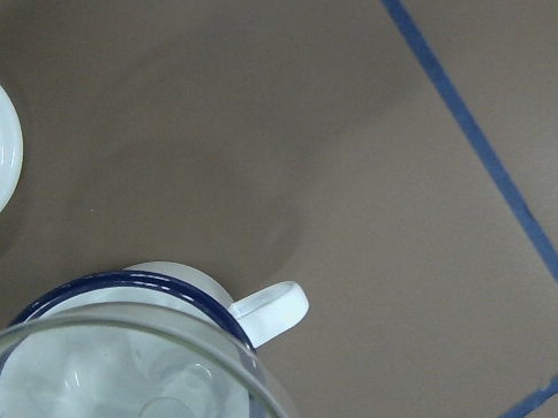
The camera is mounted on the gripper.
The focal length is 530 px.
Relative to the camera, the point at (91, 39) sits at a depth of twenty-eight centimetres.
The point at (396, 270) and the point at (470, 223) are five centimetres apart.
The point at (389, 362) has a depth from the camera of twenty-nine centimetres.
